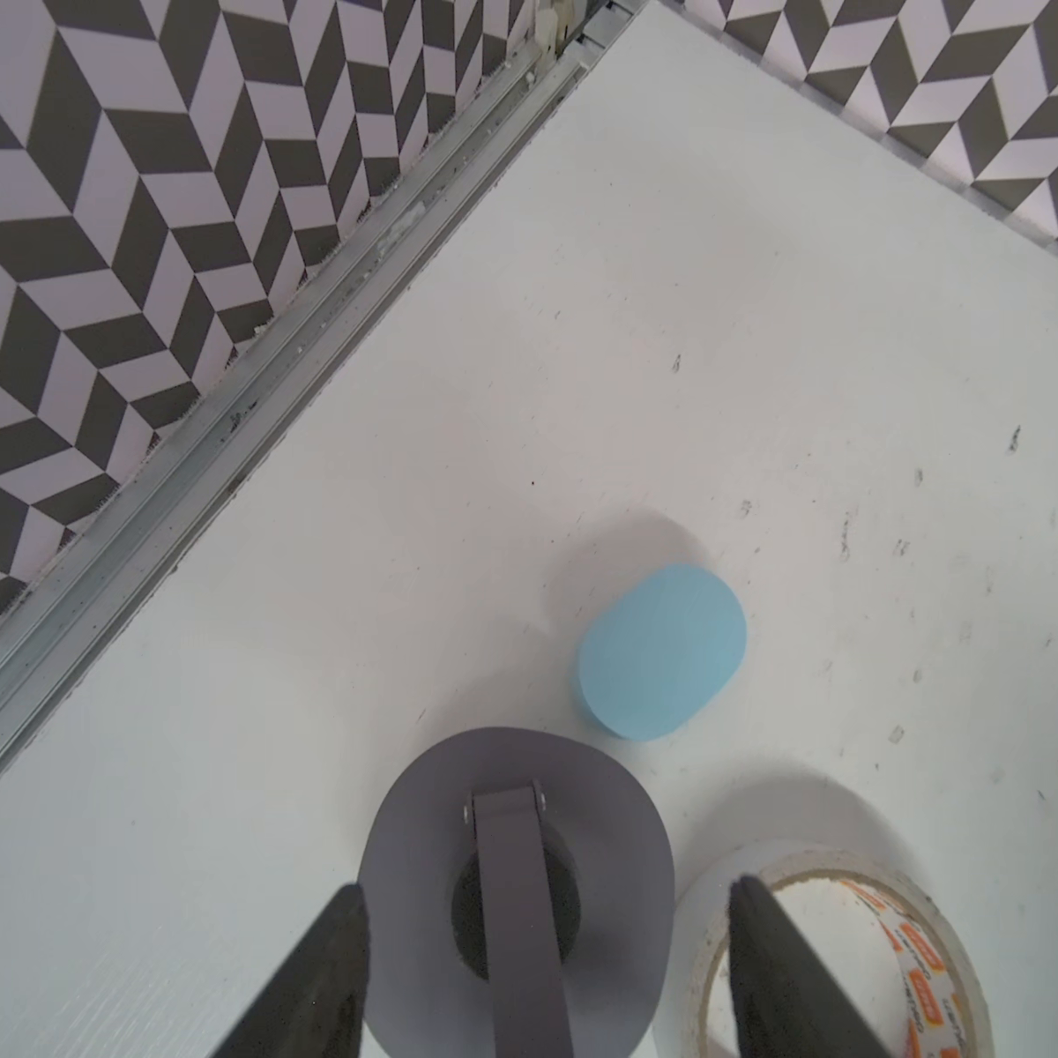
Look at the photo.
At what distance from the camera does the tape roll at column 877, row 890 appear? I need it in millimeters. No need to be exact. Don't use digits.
one hundred seventy-five millimetres
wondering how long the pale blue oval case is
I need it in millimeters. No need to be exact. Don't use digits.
sixty millimetres
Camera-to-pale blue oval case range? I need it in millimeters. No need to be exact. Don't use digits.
one hundred eighty-seven millimetres
